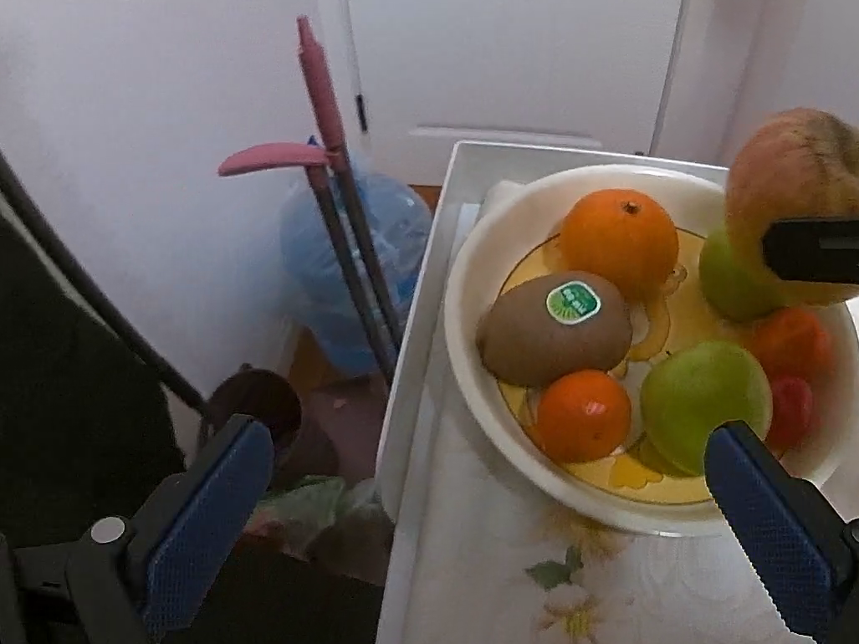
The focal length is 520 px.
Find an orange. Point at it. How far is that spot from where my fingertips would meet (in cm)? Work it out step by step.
Where the fingertips would meet: at (489, 409), depth ≈ 13.1 cm
Orange: at (621, 236), depth ≈ 22.4 cm
Ahead = object depth - fingertip depth = 22.4 - 13.1 = 9.3 cm
Right of the fingertips ≈ 5.8 cm
Down from the fingertips ≈ -5.2 cm
Total distance = √(ahead² + right² + down²) = √(9.3² + 5.8² + (-5.2)²) = 12.1 cm
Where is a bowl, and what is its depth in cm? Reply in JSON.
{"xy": [501, 251], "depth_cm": 24.9}
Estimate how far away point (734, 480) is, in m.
0.09
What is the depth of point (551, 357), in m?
0.20
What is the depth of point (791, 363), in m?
0.20
